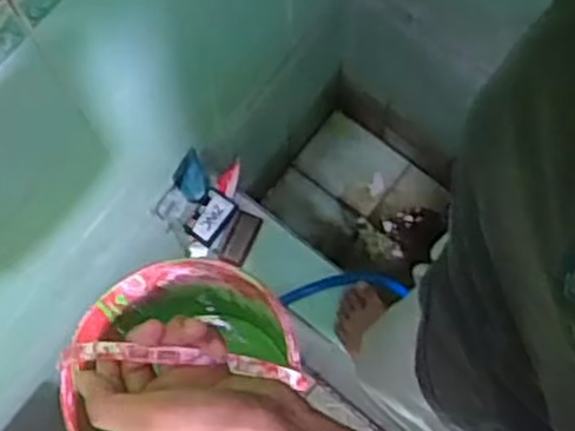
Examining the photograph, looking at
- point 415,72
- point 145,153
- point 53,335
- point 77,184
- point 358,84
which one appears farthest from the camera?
point 358,84

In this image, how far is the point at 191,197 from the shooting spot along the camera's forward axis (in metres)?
1.520

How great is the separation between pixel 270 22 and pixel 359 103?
812 millimetres

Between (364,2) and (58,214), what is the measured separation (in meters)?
0.799

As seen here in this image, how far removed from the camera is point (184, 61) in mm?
1201

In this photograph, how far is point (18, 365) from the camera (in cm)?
142.4

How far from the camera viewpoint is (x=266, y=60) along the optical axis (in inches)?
57.51

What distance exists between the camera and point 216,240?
1.511 metres

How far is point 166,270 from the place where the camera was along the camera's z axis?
2.210 ft

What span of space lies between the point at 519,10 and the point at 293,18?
38.0 cm

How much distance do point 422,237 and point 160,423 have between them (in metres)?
1.874

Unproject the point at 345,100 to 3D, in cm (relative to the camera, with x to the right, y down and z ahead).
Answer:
(15.2, -30.0, 214.9)

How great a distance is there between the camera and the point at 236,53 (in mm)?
1328

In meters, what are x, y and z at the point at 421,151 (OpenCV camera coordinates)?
(0.352, -0.169, 2.170)

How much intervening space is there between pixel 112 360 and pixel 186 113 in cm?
82.9

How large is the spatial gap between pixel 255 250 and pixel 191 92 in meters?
0.365

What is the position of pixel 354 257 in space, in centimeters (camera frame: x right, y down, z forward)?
(18.1, 11.4, 223.7)

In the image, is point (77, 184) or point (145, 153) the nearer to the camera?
point (77, 184)

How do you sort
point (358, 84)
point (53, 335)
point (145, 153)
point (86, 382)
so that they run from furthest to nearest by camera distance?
point (358, 84)
point (53, 335)
point (145, 153)
point (86, 382)

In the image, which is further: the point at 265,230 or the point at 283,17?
the point at 265,230

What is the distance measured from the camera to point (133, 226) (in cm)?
148.6

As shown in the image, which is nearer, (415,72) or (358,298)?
(358,298)

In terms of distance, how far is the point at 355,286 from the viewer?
150.6cm
